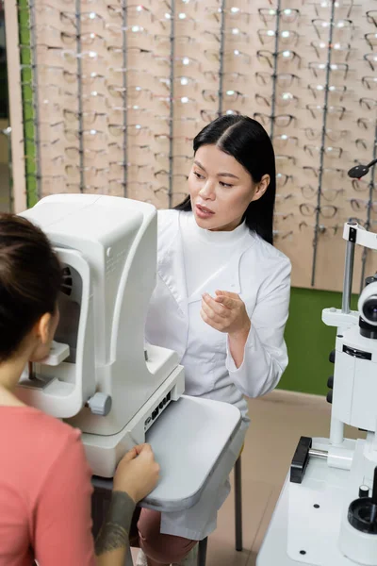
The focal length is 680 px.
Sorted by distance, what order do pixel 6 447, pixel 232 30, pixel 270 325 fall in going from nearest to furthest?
1. pixel 6 447
2. pixel 270 325
3. pixel 232 30

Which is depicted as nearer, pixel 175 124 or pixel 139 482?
pixel 139 482

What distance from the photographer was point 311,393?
3.24 meters

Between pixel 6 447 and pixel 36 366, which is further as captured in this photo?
pixel 36 366

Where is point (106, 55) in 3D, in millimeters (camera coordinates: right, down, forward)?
(-369, -1019, 3035)

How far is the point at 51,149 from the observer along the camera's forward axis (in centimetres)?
323

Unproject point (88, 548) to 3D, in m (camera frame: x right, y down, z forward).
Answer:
(-0.15, 0.39, 1.00)

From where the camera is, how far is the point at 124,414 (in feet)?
4.18

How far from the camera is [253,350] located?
1.60 meters

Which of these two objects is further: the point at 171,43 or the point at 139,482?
the point at 171,43

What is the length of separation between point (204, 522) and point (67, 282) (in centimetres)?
68

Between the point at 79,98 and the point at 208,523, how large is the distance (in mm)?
2140

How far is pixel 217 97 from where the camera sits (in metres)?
2.94

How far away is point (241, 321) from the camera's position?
1516 mm

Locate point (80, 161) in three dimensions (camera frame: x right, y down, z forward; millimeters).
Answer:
(-506, -568, 3180)

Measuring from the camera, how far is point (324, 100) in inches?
111

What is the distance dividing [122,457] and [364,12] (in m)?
2.17

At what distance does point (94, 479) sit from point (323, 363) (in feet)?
6.81

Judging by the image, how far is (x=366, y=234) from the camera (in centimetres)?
130

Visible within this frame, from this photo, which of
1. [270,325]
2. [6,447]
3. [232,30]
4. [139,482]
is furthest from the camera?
[232,30]

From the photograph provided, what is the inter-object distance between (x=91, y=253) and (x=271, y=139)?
1.94 metres

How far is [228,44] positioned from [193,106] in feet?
0.96

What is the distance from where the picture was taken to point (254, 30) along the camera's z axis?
112 inches
